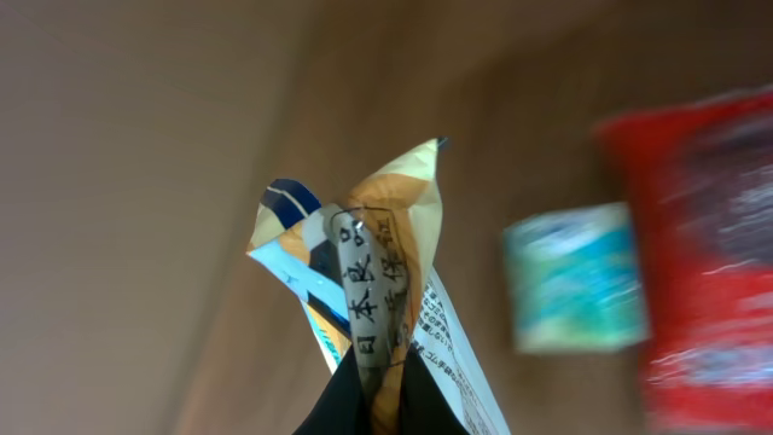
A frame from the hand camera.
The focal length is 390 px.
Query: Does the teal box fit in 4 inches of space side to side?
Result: Yes.
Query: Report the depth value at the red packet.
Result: 7.4 inches.
